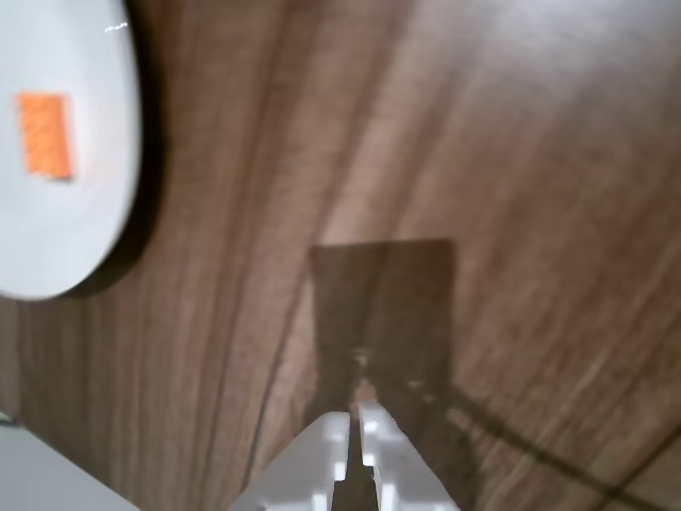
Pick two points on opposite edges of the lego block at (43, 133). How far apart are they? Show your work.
True size ≈ 3.6 cm
Edge pixels: (42, 92), (46, 176)
Apparent size = √((46 - 42)² + (176 - 92)²) = 84 px
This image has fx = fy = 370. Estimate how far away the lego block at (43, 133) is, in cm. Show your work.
Depth = focal length · true size / apparent size = 370 · 3.6 / 84 = 15.9 cm
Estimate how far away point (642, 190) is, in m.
0.108
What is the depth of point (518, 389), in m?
0.138
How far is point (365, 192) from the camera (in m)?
0.139
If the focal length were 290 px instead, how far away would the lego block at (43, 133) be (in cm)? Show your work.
Depth = focal length · true size / apparent size = 290 · 3.6 / 84 = 12.4 cm
